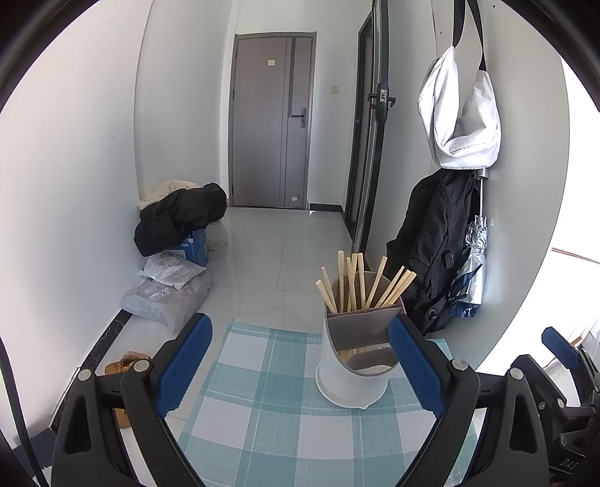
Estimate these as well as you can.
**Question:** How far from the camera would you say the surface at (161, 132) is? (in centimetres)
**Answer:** 107.5 centimetres

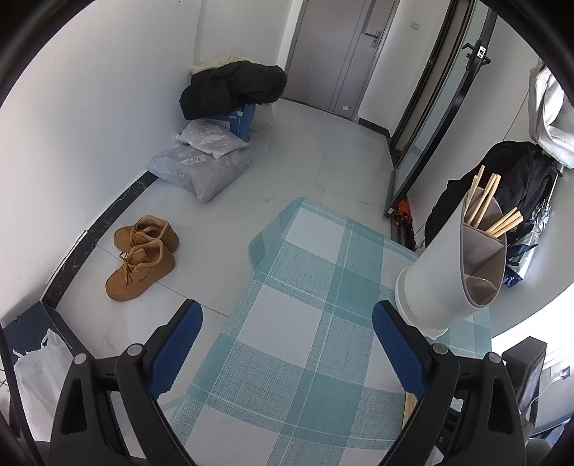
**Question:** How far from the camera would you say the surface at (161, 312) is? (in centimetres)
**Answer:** 57.9 centimetres

